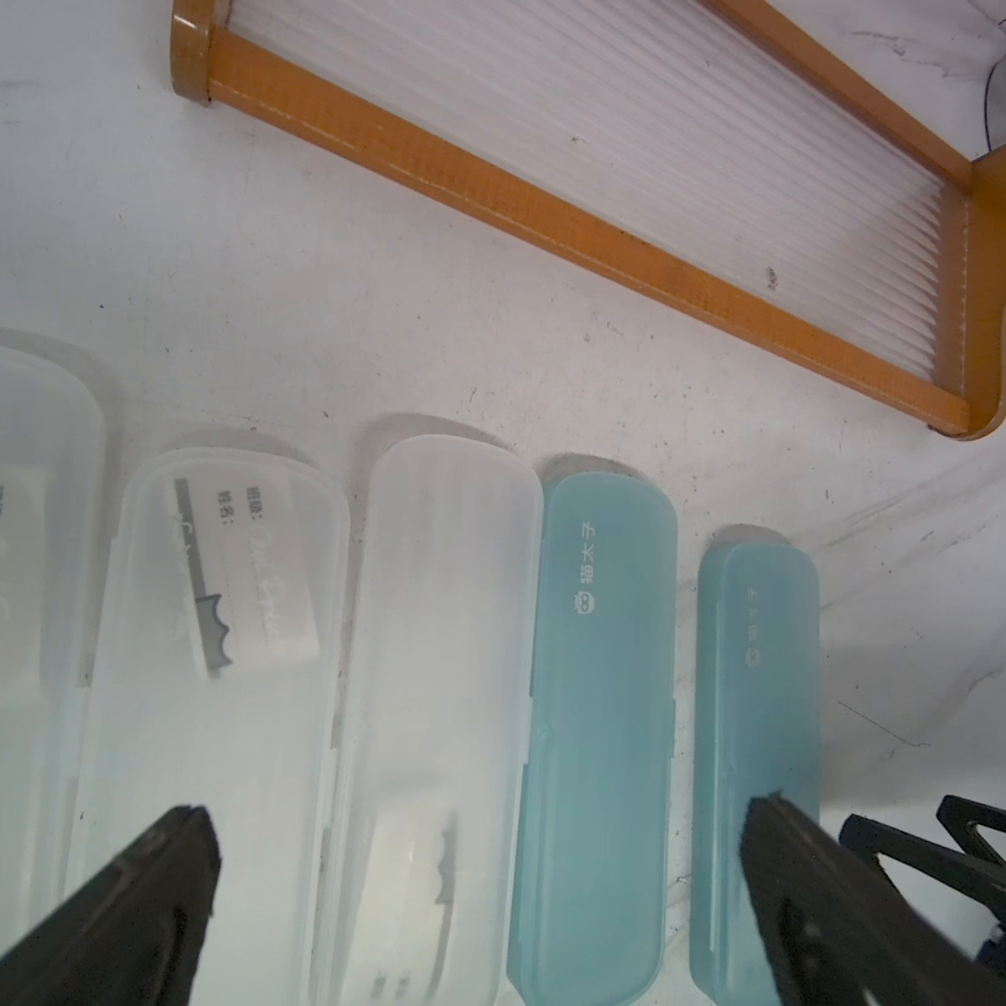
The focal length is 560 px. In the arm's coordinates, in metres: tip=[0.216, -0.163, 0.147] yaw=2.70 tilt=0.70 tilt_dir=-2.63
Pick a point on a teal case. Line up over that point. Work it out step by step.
Teal case: at (594, 805)
Spot straight below the gripper: (304, 676)
Error right in the picture: about 0.126 m
Error up in the picture: about -0.061 m
Picture right, in the arm's axes = (cos(yaw), sin(yaw)) = (cos(2.70), sin(2.70)) = (-0.904, 0.427)
Picture up, in the arm's axes = (-sin(yaw), cos(yaw)) = (-0.427, -0.904)
Move = error right * picture right + error up * picture up = 0.126 * (-0.904, 0.427) + (-0.061) * (-0.427, -0.904) = (-0.088, 0.109) m
Goal = tip + move = (0.216, -0.163) + (-0.088, 0.109) = (0.128, -0.054) m
Length of the move = sqrt((-0.088)^2 + 0.109^2) = 0.140 m
Lined up to begin with (within 0.02 m)? 0.140 >= 0.02, so no
